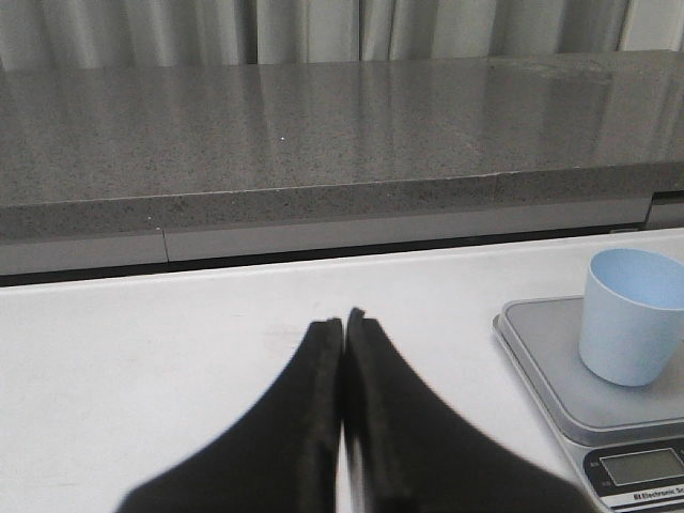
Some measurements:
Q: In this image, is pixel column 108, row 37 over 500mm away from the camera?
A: yes
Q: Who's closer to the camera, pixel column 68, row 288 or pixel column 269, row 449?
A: pixel column 269, row 449
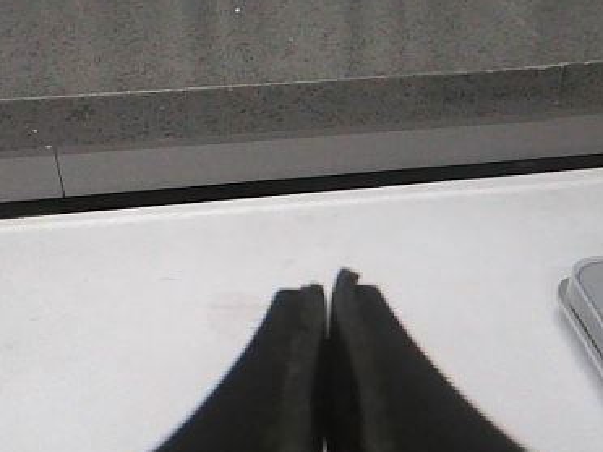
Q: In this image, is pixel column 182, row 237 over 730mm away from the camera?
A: no
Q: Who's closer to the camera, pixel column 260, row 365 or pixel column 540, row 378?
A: pixel column 260, row 365
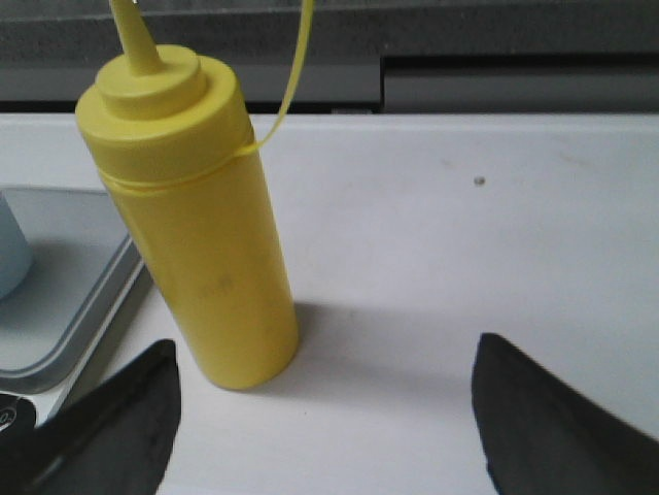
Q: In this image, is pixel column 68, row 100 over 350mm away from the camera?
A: yes
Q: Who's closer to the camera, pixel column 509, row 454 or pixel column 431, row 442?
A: pixel column 509, row 454
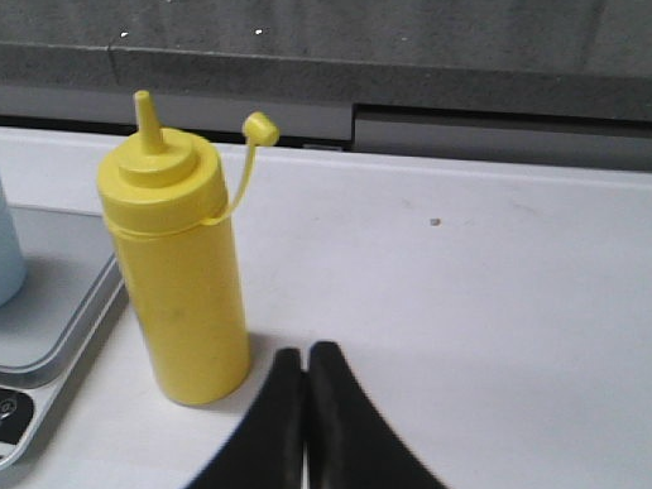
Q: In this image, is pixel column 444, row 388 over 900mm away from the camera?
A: no
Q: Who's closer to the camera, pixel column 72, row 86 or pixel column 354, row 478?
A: pixel column 354, row 478
